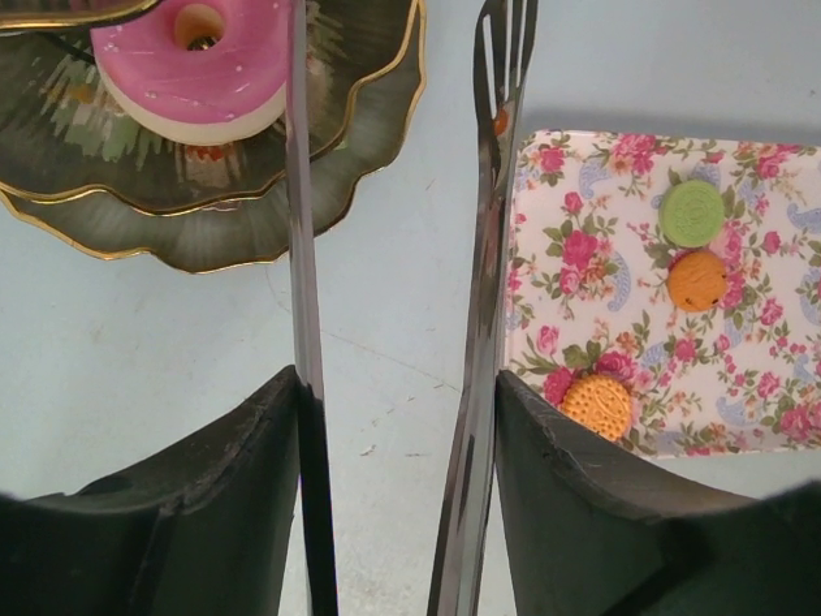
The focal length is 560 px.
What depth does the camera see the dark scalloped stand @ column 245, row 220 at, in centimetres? Approximately 30.5 centimetres.
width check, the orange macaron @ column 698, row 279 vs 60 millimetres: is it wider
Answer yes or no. No.
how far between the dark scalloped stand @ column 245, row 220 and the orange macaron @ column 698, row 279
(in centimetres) That's roughly 29.7 centimetres.
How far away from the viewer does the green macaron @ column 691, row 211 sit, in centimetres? It's roughly 37.3 centimetres from the lens.
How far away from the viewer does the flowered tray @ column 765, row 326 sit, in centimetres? 40.0 centimetres from the camera.
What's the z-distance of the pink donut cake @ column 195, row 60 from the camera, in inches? 7.0 inches or so.
